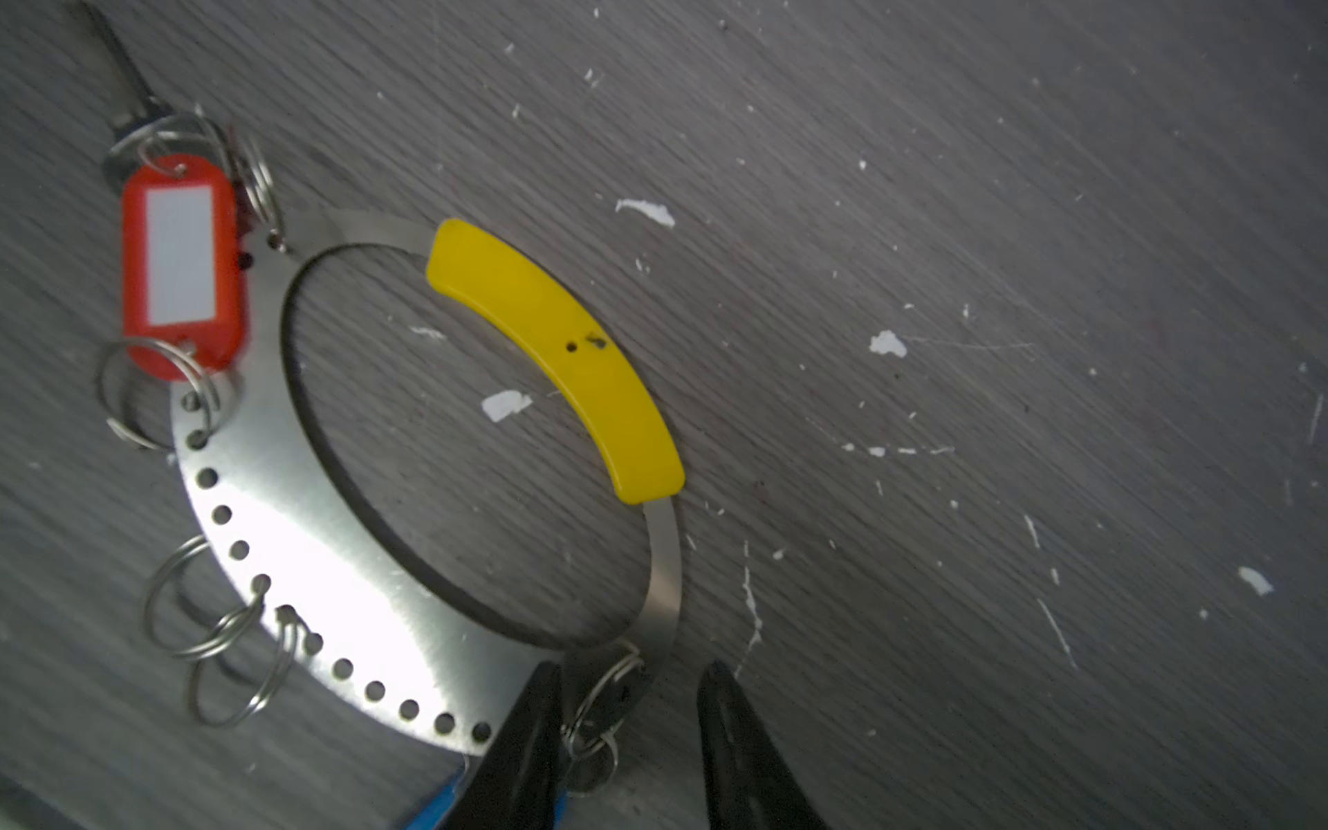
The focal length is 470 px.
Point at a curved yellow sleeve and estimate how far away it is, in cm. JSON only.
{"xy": [554, 353], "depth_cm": 11.2}
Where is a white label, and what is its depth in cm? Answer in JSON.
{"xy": [179, 261], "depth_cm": 10.2}
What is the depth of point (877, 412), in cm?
12.9
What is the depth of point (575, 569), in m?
0.11
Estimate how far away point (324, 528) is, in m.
0.10
